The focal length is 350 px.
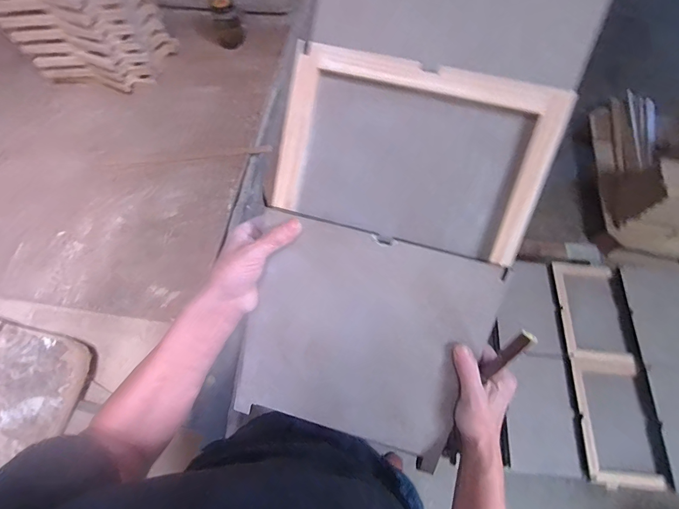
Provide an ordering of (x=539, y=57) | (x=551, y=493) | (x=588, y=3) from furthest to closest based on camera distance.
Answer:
(x=551, y=493)
(x=539, y=57)
(x=588, y=3)

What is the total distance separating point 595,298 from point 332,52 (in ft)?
3.334

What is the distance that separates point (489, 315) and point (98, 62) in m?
1.126

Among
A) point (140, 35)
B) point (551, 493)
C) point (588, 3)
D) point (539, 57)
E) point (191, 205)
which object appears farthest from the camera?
point (551, 493)

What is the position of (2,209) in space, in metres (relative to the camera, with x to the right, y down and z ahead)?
(-0.835, -0.111, 0.863)

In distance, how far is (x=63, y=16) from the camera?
0.847 meters

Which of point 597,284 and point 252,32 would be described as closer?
point 597,284

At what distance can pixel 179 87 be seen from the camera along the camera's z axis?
1013 millimetres

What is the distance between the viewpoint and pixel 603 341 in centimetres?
91.8

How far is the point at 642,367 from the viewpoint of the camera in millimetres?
881

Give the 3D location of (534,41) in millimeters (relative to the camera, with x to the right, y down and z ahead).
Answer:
(199, -218, 355)

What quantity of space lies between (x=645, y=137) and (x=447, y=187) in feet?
6.140

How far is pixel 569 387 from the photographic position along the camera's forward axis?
883 millimetres

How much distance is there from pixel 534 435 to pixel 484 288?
0.782 m

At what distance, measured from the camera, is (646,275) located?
3.776 feet

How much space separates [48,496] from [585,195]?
6.649ft

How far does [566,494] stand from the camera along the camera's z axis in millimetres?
1183

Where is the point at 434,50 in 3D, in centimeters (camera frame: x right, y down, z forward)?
(10.3, -22.0, 37.6)

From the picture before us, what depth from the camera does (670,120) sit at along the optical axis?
72.94 inches

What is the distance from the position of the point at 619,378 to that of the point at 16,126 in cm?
172.7

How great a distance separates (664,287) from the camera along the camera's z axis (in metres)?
1.104

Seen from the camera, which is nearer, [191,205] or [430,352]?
[430,352]

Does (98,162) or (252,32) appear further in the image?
(252,32)
